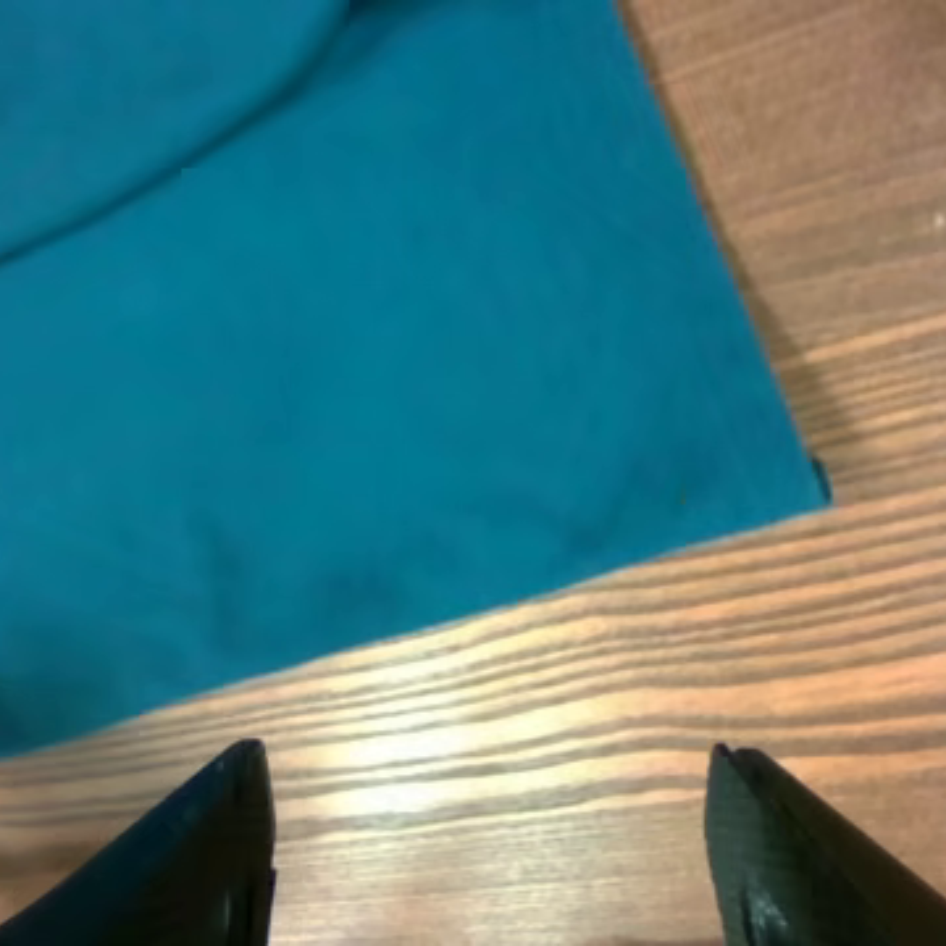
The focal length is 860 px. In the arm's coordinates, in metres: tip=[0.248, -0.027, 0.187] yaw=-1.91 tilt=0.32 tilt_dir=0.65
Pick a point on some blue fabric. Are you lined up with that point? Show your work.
Blue fabric: at (216, 345)
Where the gripper would land: (671, 433)
Error right in the image ≈ -0.174 m
Error up in the image ≈ 0.021 m
Image right, in the arm's axes = (cos(yaw), sin(yaw)) = (cos(-1.91), sin(-1.91)) = (-0.333, -0.943)
Image up, in the arm's axes = (-sin(yaw), cos(yaw)) = (0.943, -0.333)
Move = error right × image right + error up × image up = -0.174 × (-0.333, -0.943) + 0.021 × (0.943, -0.333) = (0.078, 0.157) m
New position = tip + move = (0.248, -0.027) + (0.078, 0.157) = (0.326, 0.130) m
Distance to move = √(0.078² + 0.157²) = 0.175 m
Lined up (within 0.02 m)? 0.175 ≥ 0.02, so no
